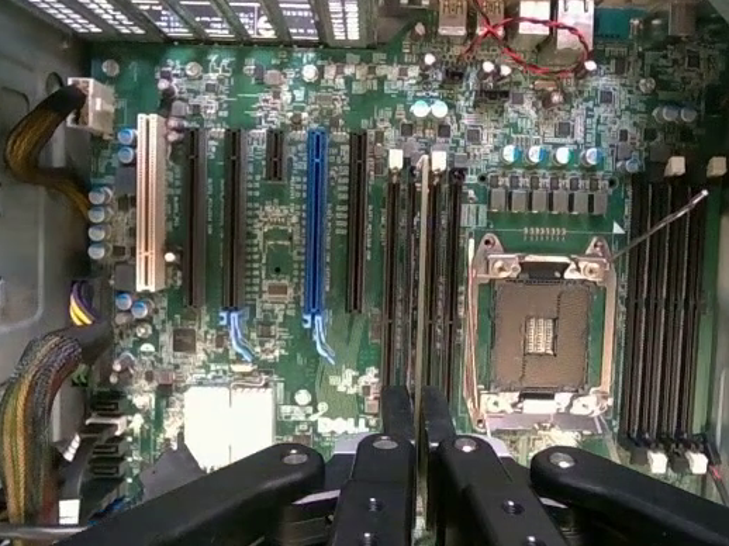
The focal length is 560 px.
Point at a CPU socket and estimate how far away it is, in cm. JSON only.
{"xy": [536, 332], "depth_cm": 28.2}
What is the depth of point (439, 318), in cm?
28.0
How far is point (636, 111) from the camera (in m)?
0.277
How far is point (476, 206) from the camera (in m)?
0.279
